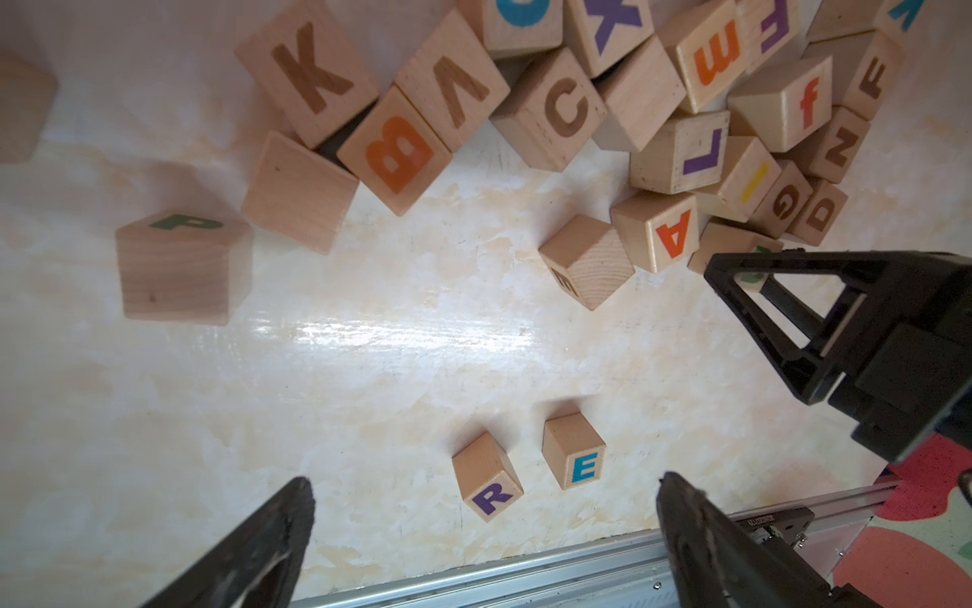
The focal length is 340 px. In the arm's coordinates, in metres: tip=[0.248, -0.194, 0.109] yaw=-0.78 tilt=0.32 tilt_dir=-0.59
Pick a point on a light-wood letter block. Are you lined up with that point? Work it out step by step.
Light-wood letter block: pixel (184, 254)
Spot straight below the gripper: (424, 327)
Offset right in the picture ≈ -0.080 m
Offset up in the picture ≈ 0.053 m
Picture right, in the arm's axes = (cos(yaw), sin(yaw)) = (cos(-0.78), sin(-0.78)) = (0.711, -0.703)
Picture up, in the arm's axes = (-sin(yaw), cos(yaw)) = (0.703, 0.711)
Move = offset right × picture right + offset up × picture up = -0.080 × (0.711, -0.703) + 0.053 × (0.703, 0.711) = (-0.020, 0.094) m
Goal = tip + move = (0.248, -0.194) + (-0.020, 0.094) = (0.228, -0.100) m
Length of the move = √((-0.020)² + 0.094²) = 0.096 m
Lined up (within 0.02 m)? 0.096 ≥ 0.02, so no
